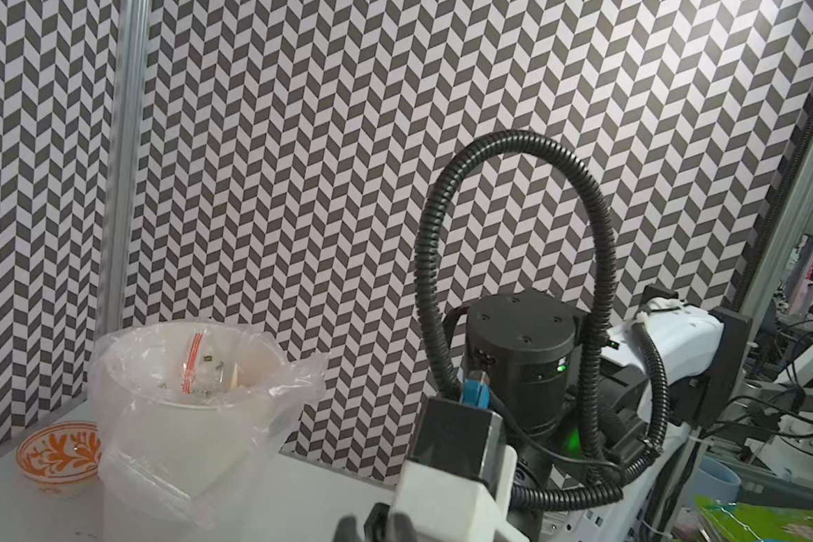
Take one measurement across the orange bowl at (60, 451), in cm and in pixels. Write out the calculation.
True size ≈ 8.9 cm
Edges: (57, 424), (57, 495)
Apparent size = 495 - 424 = 71 px
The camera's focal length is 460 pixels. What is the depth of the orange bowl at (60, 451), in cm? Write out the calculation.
Depth = focal length · true size / apparent size = 460 · 8.9 / 71 = 57.7 cm
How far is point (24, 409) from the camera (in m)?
0.689
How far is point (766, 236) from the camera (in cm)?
65.6
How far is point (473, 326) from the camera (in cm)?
26.0
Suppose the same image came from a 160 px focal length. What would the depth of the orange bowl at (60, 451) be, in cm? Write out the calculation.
Depth = focal length · true size / apparent size = 160 · 8.9 / 71 = 20.1 cm
